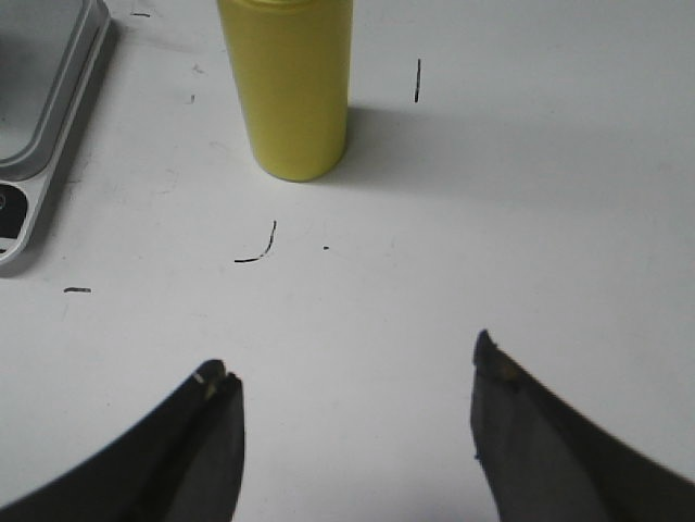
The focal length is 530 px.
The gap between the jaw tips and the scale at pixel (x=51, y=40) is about 33.3 cm.
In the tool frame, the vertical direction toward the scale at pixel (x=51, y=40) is up.
